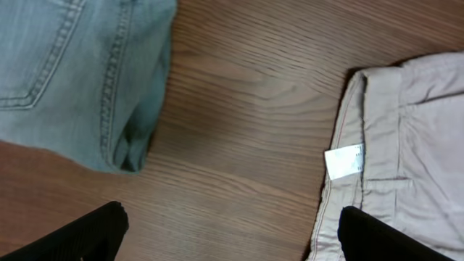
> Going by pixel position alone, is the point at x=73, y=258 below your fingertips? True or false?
True.
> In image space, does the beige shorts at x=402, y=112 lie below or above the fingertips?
Above.
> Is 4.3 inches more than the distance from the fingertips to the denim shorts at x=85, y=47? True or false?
False.
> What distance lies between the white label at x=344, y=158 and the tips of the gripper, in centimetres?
23.1 centimetres.
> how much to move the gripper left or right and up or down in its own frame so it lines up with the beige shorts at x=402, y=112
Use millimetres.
198 millimetres to the right; 28 millimetres down.
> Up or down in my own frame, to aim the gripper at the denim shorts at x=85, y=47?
Up.
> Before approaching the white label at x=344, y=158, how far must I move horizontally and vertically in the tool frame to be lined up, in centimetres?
13.5 centimetres to the right; 8.2 centimetres down.
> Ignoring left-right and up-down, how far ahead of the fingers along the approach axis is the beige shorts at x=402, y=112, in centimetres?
18.4 centimetres.
